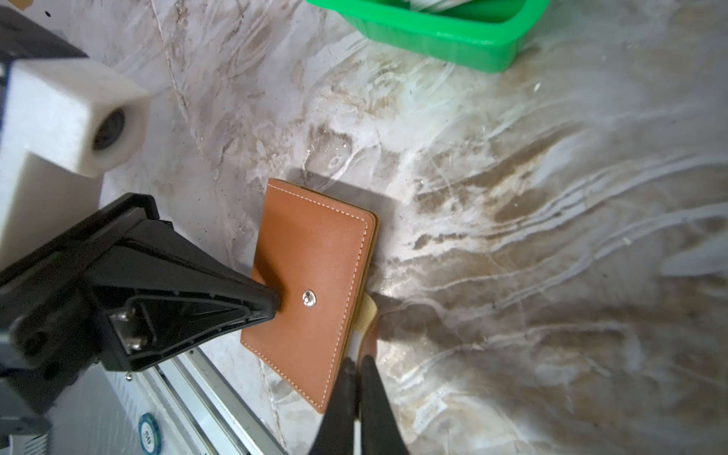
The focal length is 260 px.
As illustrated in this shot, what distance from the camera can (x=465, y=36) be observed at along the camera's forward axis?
0.076 meters

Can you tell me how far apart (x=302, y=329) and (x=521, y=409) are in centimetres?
10.6

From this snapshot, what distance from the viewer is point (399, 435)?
6.2 centimetres

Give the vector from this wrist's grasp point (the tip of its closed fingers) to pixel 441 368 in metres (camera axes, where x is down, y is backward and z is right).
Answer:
(0.012, -0.025, 0.038)

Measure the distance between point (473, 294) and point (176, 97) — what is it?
284 mm

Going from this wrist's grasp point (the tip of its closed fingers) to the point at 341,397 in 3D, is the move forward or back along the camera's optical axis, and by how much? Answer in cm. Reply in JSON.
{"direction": "back", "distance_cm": 2.2}

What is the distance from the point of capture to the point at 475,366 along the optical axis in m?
0.113

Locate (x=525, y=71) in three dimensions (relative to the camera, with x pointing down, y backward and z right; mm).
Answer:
(-58, -103, 68)

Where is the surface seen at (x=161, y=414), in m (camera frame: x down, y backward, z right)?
(0.168, -0.243, -0.189)

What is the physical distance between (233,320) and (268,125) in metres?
0.119

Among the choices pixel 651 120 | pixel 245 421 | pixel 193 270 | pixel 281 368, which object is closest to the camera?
pixel 651 120

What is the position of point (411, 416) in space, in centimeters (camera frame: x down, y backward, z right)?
(8.8, -12.7, 2.6)

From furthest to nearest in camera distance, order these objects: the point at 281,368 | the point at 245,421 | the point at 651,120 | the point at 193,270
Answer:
the point at 245,421 → the point at 281,368 → the point at 193,270 → the point at 651,120

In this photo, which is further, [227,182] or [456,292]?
[227,182]

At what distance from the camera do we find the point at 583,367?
9.5 centimetres

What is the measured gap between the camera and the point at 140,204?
0.523 feet

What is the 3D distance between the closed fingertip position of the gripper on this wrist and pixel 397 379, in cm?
4.6

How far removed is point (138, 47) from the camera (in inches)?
10.62

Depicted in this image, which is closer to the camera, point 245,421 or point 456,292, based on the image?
point 456,292

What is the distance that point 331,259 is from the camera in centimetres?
13.0

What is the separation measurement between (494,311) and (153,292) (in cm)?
15.4

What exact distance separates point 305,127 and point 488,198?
112mm

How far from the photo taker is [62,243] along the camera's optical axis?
116mm

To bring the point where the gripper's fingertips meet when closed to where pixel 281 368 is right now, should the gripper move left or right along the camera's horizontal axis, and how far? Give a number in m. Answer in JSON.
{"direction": "left", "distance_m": 0.047}

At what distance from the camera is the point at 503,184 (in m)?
0.107

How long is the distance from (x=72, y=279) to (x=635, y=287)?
0.693ft

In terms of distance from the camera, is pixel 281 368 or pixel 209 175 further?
pixel 209 175
